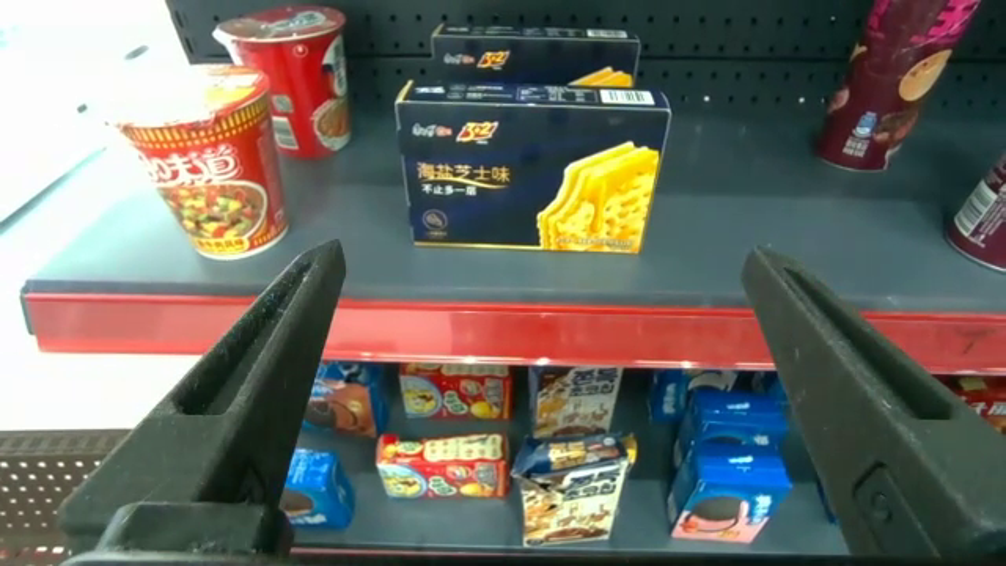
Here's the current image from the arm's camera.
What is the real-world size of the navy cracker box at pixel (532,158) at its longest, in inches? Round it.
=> About 6 inches.
